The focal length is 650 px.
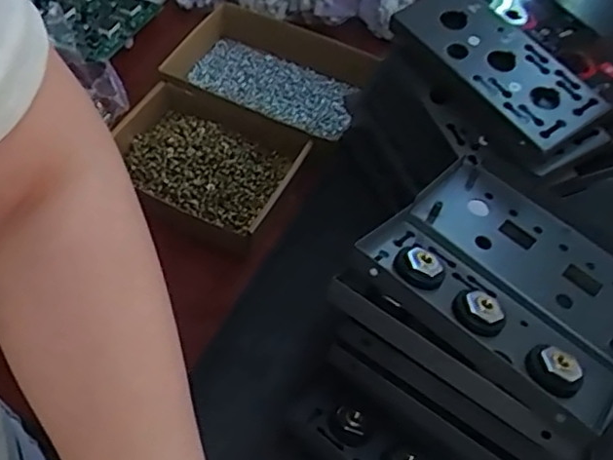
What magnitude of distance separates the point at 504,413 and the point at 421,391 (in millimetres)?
49

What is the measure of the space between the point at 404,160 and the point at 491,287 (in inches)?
6.57

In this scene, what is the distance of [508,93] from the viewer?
1.492 ft

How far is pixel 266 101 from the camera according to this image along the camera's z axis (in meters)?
0.688

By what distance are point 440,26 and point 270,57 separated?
0.278 metres

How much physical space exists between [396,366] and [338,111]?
36.6cm

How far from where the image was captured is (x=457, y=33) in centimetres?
48.5

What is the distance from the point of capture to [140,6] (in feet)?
2.427

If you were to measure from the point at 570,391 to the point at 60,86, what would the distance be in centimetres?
29.5

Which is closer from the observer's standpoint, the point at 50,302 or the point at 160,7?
the point at 50,302

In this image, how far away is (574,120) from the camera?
453 millimetres

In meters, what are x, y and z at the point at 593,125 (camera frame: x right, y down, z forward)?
(0.202, -0.074, 0.460)

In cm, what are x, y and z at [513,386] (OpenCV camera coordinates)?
(10.7, 8.1, 33.7)

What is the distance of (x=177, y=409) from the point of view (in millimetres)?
273

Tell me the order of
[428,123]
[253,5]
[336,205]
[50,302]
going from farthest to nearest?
[253,5] > [336,205] > [428,123] > [50,302]

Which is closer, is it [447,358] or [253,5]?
[447,358]

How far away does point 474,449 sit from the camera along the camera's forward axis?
37.8 cm

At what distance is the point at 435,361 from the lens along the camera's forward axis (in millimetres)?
360

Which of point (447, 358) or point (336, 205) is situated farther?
point (336, 205)

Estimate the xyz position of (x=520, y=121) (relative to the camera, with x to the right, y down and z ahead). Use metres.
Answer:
(0.148, -0.075, 0.451)

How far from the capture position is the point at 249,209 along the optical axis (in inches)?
23.77

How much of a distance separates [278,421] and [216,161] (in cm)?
27.3

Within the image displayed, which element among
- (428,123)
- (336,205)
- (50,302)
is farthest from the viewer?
(336,205)
